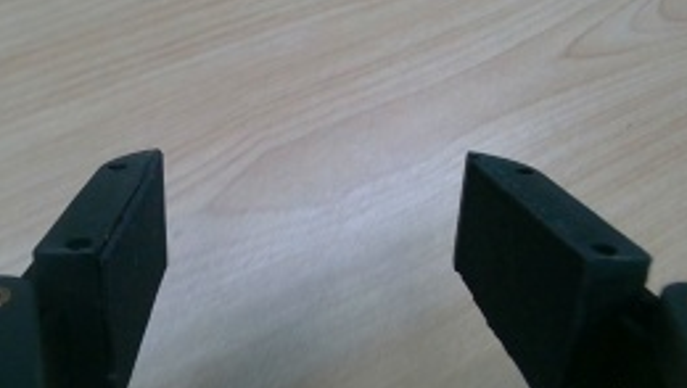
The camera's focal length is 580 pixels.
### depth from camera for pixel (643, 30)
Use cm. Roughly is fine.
roughly 21 centimeters

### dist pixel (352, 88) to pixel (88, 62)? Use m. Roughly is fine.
roughly 0.08 meters

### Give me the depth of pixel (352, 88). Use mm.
roughly 177 millimeters

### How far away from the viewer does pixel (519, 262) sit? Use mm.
roughly 87 millimeters

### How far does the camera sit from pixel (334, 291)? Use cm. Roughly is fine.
roughly 14 centimeters

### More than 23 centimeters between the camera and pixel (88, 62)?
no

